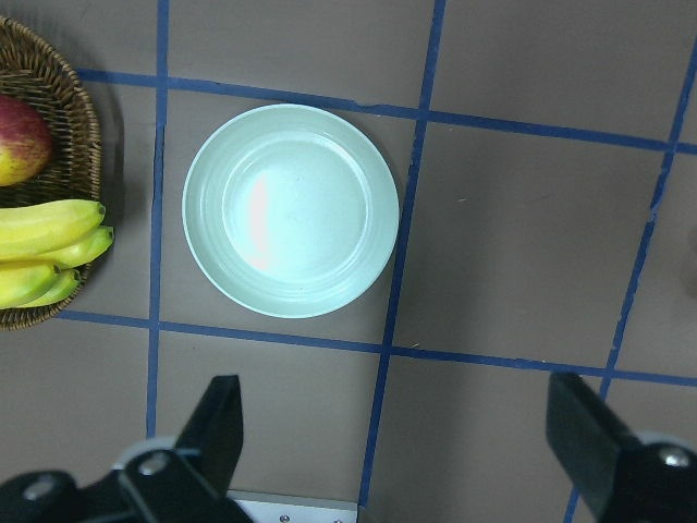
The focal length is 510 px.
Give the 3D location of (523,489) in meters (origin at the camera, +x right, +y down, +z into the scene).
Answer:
(0.188, 0.261, 0.577)

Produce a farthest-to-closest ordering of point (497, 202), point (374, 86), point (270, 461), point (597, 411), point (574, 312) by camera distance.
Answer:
point (270, 461), point (574, 312), point (497, 202), point (374, 86), point (597, 411)

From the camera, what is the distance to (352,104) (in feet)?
1.515

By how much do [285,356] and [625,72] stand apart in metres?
0.421

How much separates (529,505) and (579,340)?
0.207 m

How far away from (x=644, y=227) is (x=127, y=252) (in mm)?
504

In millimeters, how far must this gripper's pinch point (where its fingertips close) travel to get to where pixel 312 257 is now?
339

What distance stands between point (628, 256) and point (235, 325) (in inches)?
15.71

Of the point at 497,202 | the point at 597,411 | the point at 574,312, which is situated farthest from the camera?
the point at 574,312

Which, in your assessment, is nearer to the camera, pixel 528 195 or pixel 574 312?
pixel 528 195

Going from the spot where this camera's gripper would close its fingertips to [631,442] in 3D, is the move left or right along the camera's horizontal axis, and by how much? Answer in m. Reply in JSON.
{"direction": "right", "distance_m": 0.047}

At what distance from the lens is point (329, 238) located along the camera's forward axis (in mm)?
487

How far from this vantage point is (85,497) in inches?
3.86

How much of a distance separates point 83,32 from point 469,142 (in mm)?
356

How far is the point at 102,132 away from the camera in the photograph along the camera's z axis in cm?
46.4

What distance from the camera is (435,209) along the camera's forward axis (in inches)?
19.25

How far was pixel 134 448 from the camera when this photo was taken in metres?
0.552

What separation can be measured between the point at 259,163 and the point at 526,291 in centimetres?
28.9

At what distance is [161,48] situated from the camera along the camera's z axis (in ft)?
1.465

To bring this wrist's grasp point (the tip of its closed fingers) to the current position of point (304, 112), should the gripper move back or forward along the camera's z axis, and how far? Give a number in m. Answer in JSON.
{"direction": "forward", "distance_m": 0.285}

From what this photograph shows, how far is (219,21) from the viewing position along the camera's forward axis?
0.442 meters

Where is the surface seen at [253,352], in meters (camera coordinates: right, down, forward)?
(-0.107, 0.095, 0.525)

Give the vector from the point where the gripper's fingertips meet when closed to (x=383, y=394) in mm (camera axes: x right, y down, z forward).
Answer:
(17, 105, 382)

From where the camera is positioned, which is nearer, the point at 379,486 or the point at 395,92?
the point at 395,92

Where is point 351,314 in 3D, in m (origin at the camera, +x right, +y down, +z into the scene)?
(-0.006, 0.055, 0.516)

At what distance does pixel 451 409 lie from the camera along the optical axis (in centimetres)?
54.8
